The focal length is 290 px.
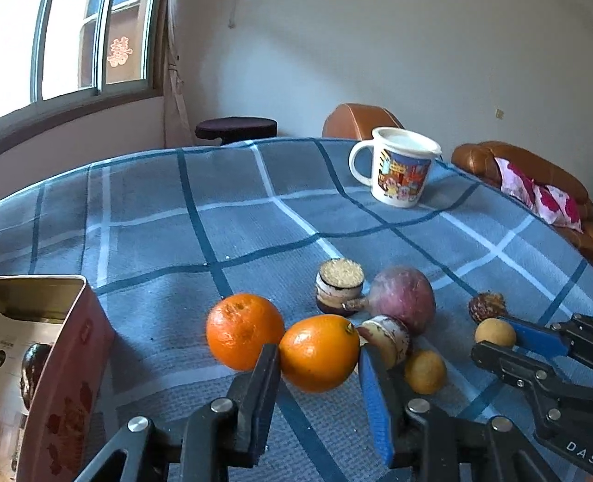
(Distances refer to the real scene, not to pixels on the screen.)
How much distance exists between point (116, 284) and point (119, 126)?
1.827m

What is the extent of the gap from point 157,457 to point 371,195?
1.349 feet

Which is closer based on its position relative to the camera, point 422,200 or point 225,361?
point 225,361

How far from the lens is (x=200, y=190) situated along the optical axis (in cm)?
33.8

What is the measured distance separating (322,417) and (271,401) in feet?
0.213

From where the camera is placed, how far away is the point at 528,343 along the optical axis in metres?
0.130

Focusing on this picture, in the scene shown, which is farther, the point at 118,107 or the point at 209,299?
the point at 118,107

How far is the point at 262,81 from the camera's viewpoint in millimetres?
2194

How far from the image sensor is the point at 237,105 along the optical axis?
2314mm

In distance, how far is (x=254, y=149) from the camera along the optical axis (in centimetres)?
38.8

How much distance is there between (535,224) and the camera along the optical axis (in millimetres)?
292

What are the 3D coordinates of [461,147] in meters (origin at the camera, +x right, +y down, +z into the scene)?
(1.484, -0.915, 2.209)

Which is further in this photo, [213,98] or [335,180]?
[213,98]

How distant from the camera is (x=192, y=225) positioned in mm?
293

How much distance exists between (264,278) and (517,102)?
314.6cm

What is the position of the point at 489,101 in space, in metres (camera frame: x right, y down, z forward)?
(1.770, -1.407, 2.016)

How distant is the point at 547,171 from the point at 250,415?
3.324 meters

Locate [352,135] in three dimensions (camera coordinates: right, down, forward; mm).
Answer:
(264, -526, 1318)

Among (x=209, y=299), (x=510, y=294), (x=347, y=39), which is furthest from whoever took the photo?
(x=347, y=39)

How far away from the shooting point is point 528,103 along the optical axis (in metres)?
1.916

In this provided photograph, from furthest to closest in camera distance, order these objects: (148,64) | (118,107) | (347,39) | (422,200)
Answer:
(347,39)
(148,64)
(118,107)
(422,200)

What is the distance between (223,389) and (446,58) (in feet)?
9.189

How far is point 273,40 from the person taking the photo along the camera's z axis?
1980 mm
